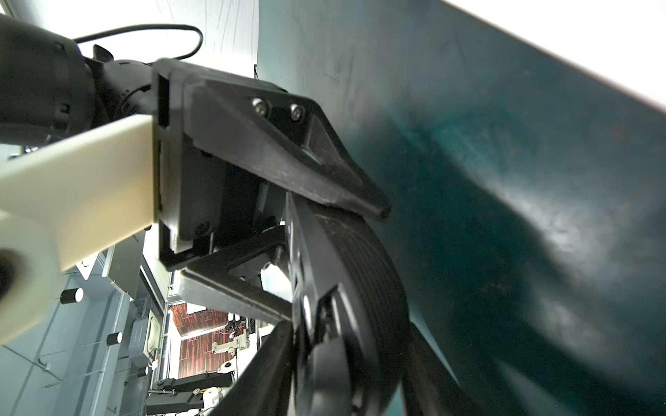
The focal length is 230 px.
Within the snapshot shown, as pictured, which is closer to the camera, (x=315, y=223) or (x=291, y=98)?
(x=315, y=223)

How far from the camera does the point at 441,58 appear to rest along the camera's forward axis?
3.50 inches

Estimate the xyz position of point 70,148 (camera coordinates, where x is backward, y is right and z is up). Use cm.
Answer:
(-7.4, -8.6, 1.6)

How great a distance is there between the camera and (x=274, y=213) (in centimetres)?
14.4

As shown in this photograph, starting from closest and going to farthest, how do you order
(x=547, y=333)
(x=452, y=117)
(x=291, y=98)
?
(x=547, y=333), (x=452, y=117), (x=291, y=98)

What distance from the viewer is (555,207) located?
0.060 metres

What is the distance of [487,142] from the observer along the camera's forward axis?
2.96 inches

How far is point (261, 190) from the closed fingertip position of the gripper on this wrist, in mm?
81

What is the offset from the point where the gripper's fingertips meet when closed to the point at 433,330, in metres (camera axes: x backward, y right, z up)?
(-0.003, 0.039, 0.001)

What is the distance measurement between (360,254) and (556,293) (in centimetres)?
5.2

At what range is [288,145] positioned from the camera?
8.3cm

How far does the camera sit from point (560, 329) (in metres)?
0.060

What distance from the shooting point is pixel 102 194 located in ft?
0.283

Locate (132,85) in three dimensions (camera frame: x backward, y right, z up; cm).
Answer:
(-13.3, -11.9, 6.3)

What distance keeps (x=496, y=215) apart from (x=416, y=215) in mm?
34

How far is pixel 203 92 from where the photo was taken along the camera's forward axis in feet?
0.263

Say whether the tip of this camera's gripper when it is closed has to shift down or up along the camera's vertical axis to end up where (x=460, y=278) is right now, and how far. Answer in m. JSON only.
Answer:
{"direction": "up", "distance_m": 0.025}

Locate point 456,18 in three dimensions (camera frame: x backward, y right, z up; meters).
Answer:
(-0.082, 0.041, 0.061)

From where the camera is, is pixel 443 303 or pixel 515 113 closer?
pixel 515 113

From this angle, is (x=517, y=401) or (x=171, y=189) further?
(x=171, y=189)

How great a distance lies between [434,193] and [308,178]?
51 millimetres

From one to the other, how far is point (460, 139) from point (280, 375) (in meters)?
0.092

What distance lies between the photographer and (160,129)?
0.093 meters

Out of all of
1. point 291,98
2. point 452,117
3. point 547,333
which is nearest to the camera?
point 547,333

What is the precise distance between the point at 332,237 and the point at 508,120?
0.061 m

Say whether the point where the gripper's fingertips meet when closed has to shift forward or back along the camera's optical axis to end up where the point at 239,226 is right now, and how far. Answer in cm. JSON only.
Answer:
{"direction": "forward", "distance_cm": 3.3}
